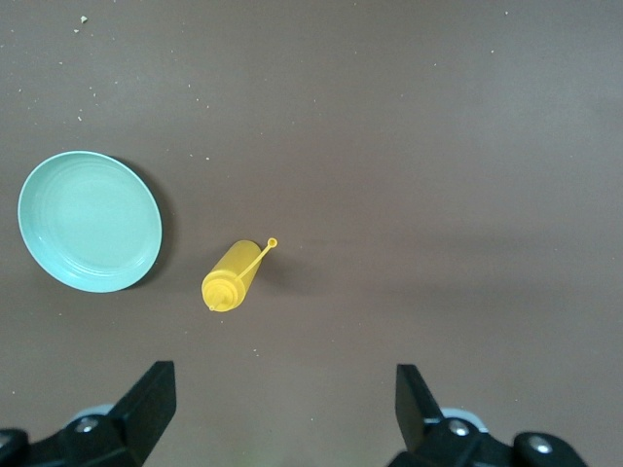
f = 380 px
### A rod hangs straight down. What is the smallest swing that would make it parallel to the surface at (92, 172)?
77°

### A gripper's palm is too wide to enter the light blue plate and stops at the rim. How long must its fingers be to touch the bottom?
2.0 cm

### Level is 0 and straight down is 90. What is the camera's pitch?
77°

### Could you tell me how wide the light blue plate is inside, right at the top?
18.7 cm

